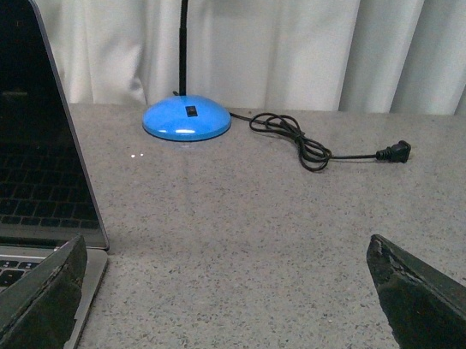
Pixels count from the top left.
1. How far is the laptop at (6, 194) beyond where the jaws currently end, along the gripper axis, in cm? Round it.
15 cm
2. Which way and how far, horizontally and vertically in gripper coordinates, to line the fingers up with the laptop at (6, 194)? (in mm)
left: 156 mm; down: 85 mm
